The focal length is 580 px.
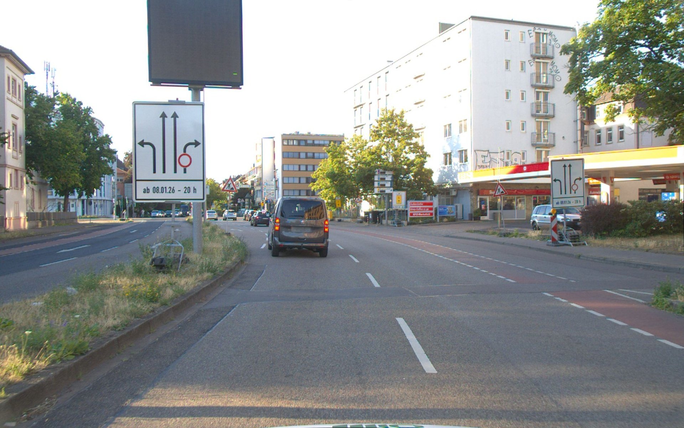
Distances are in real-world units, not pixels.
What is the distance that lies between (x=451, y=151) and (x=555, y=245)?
36.1 meters

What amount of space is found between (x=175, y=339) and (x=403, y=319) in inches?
123

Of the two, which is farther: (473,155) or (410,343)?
(473,155)

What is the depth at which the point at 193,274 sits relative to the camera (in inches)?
448

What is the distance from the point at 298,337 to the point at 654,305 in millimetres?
6431

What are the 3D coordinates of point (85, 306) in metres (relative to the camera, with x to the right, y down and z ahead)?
(-3.38, 1.18, 7.42)

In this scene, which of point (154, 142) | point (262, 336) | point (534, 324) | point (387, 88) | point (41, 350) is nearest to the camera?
point (41, 350)

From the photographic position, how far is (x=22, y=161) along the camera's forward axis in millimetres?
47759

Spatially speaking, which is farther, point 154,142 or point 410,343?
point 154,142

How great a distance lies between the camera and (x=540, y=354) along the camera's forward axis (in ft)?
20.3

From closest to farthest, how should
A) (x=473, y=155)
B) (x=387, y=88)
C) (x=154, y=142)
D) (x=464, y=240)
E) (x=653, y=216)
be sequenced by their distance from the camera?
(x=154, y=142) → (x=653, y=216) → (x=464, y=240) → (x=473, y=155) → (x=387, y=88)

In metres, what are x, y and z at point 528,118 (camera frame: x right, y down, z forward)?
(17.71, -8.56, 56.48)

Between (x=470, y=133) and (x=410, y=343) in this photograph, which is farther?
(x=470, y=133)

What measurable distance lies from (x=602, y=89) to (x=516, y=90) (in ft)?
122

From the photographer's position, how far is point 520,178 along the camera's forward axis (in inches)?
2167

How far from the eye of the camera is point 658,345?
676 cm

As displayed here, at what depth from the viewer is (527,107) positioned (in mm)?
56484

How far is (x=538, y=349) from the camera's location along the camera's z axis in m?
6.49

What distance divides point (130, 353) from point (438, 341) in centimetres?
343

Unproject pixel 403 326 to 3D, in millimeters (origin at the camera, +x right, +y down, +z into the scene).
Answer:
(734, 1456, 7613)

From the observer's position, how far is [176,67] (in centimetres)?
1533

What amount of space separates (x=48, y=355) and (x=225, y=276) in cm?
698

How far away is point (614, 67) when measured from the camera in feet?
56.1
